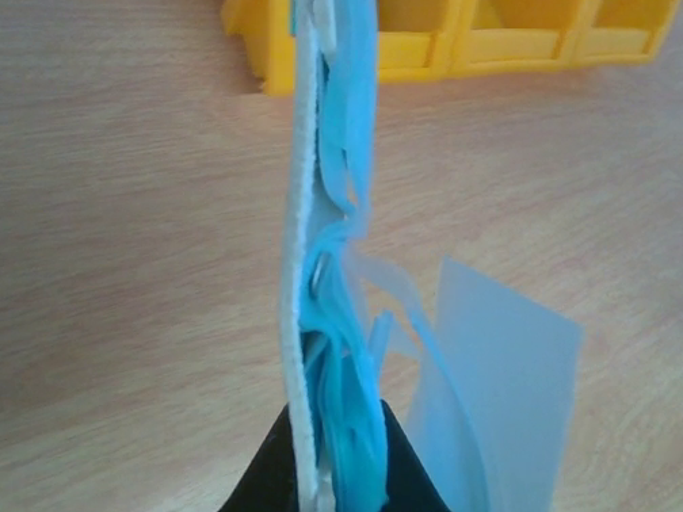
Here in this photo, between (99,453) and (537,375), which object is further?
(537,375)

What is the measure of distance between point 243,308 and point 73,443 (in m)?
0.09

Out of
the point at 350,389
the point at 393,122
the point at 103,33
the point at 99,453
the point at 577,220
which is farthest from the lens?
the point at 577,220

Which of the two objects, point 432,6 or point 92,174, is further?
point 432,6

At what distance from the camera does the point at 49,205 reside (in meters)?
0.23

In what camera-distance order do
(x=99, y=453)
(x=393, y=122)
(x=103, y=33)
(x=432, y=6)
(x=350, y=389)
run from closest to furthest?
(x=350, y=389)
(x=99, y=453)
(x=103, y=33)
(x=432, y=6)
(x=393, y=122)

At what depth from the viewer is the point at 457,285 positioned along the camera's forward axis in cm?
31.4

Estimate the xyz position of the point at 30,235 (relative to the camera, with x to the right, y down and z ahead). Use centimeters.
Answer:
(-13.1, -0.9, 22.0)

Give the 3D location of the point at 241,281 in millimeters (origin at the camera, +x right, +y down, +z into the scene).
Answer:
(-48, 12, 256)

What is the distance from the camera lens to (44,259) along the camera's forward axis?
219mm

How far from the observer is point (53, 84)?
0.24m

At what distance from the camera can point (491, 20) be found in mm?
403

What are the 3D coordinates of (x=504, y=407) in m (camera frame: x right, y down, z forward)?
(0.092, 0.085, 0.301)

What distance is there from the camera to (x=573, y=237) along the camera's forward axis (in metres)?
0.37

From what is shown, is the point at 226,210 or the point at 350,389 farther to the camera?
the point at 226,210

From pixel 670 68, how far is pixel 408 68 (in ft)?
1.19

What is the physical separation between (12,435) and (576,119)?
1.376 ft

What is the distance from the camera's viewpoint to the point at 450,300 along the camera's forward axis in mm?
308

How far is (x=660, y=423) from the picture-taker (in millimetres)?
357

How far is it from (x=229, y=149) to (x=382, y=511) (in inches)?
9.33

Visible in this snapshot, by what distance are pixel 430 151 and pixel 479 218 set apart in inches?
2.09

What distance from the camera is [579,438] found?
32.2 cm
